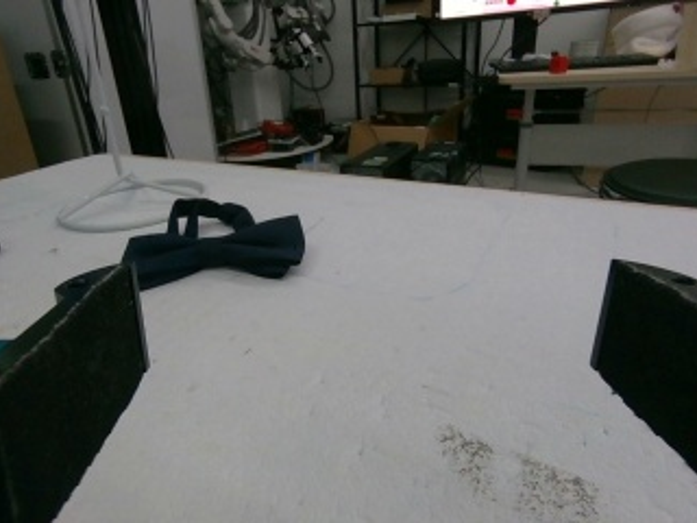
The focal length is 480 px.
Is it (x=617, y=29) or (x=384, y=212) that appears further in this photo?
(x=617, y=29)

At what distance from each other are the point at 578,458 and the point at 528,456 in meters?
0.016

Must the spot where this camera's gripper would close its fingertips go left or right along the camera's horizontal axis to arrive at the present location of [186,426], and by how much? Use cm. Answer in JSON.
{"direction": "left", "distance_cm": 6.5}

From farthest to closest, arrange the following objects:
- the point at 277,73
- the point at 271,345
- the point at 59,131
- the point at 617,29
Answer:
the point at 277,73, the point at 59,131, the point at 617,29, the point at 271,345

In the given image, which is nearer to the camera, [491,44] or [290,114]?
[491,44]

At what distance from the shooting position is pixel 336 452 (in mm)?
168

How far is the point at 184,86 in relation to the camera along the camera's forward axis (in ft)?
7.488

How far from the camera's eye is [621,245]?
310 mm

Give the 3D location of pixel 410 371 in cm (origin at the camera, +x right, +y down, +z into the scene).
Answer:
(2.6, 4.8, 20.7)

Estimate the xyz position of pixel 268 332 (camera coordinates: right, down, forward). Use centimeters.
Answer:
(-4.0, 3.6, 23.7)

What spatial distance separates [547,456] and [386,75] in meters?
3.155

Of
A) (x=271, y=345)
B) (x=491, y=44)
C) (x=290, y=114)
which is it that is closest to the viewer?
(x=271, y=345)

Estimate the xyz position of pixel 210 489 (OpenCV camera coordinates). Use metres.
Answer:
(-0.046, 0.076, 0.155)

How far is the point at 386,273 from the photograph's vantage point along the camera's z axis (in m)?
0.291

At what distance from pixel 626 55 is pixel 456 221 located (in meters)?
1.344

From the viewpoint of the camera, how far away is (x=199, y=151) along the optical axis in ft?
8.062

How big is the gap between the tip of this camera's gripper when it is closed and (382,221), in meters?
0.260

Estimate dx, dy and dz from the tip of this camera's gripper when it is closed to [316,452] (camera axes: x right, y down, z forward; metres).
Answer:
(-0.013, 0.062, 0.056)

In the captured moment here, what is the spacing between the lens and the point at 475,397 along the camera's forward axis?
7.52 inches

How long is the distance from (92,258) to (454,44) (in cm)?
312.4

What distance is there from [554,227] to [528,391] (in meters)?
0.179

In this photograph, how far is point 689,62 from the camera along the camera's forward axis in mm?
1198

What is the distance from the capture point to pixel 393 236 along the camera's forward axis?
0.341 m

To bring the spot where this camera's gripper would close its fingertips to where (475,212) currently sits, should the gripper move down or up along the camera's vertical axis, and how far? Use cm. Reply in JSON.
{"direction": "up", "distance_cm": 4.5}

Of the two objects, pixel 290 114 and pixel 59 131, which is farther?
pixel 290 114

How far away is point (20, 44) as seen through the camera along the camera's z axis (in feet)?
6.106

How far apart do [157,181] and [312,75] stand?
10.472 feet
